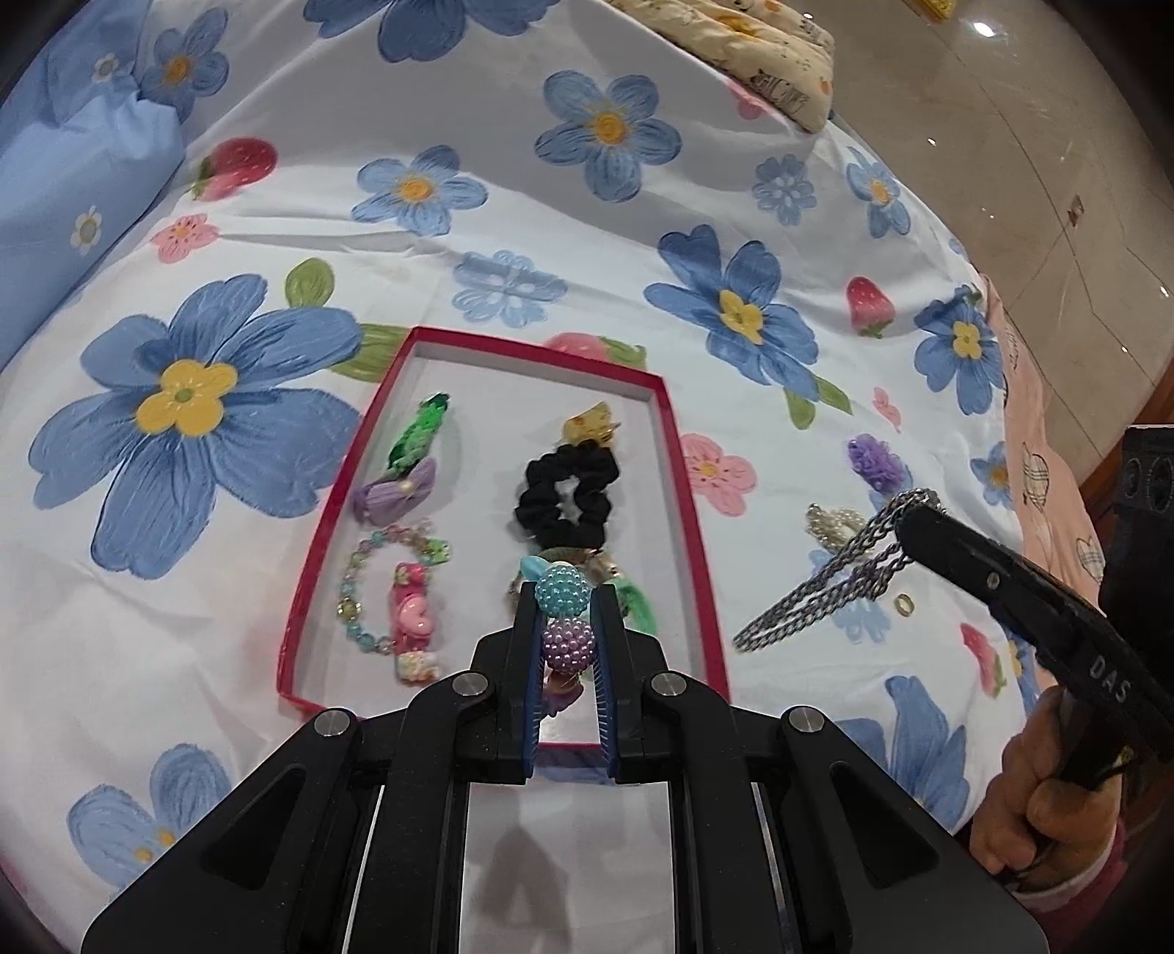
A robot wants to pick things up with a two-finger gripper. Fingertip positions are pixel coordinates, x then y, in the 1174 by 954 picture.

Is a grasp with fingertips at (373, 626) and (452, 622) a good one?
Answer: Yes

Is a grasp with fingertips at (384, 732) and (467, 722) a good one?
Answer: No

